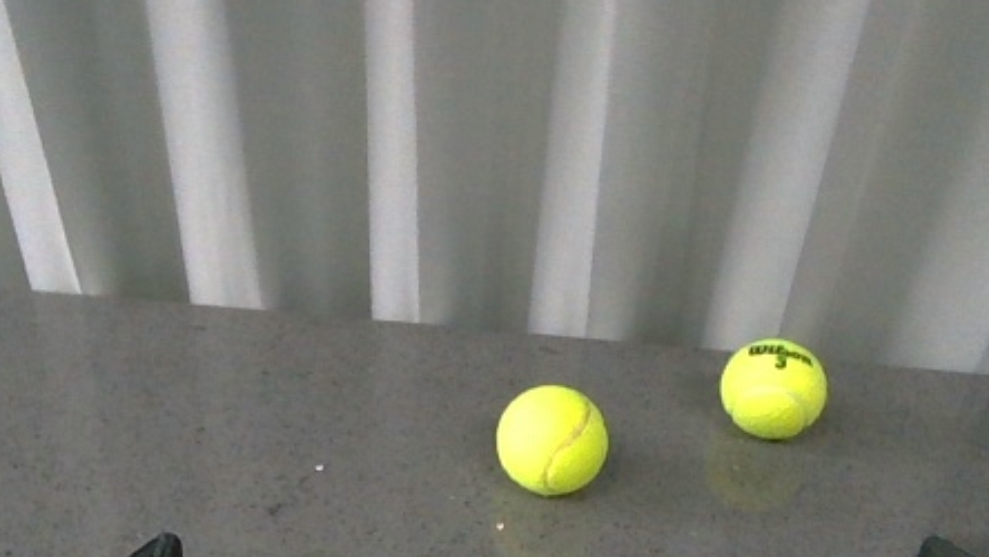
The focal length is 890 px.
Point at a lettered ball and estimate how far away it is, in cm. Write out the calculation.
Location: (776, 384)
Edge pixels: (722, 376), (826, 402)
Apparent span = √((826 − 722)² + (402 − 376)²) = 107 px
Real span ≈ 6.9 cm
Distance from the camera = focal length × real span / apparent span = 890 × 6.9 / 107 = 57.4 cm
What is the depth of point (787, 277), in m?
0.671
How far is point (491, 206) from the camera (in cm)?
68.4
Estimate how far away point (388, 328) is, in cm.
73.6
